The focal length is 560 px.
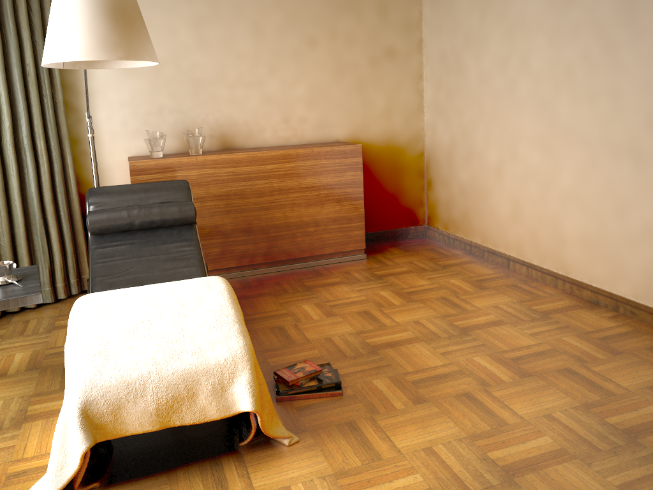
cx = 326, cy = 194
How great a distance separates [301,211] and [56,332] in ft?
5.85

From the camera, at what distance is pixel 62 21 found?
211 cm

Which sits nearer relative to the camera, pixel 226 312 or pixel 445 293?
pixel 226 312

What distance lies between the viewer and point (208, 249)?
3.97 meters

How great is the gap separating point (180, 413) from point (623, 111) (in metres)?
2.59

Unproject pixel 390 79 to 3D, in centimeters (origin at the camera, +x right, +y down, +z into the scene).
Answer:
(54, -97, 474)

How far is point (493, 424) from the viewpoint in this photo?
211cm

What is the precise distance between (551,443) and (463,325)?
3.52 feet

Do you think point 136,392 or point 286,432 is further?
point 286,432

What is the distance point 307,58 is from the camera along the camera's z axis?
4478 mm

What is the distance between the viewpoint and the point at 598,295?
323 centimetres

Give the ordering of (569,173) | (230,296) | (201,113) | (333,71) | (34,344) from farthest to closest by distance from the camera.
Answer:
(333,71)
(201,113)
(569,173)
(34,344)
(230,296)

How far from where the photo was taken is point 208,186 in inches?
154

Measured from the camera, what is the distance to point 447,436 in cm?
205

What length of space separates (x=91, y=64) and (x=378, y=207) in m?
2.90

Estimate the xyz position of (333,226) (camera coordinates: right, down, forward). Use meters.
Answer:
(0.05, 0.25, 4.27)

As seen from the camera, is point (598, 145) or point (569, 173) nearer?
point (598, 145)

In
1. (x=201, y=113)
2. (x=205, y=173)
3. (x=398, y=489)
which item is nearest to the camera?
(x=398, y=489)

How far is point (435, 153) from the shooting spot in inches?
189

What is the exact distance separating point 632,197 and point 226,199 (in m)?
2.52

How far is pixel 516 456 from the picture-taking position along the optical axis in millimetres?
1915

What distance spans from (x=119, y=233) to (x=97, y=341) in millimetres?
1228

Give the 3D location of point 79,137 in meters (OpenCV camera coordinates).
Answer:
(-1.75, -0.40, 4.00)
